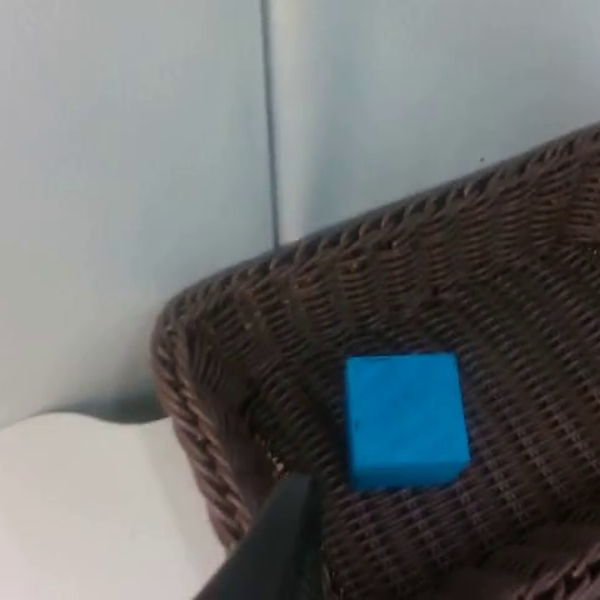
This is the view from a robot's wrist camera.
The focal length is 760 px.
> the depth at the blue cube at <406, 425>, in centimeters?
32.4 cm
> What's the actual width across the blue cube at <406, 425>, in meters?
0.050 m
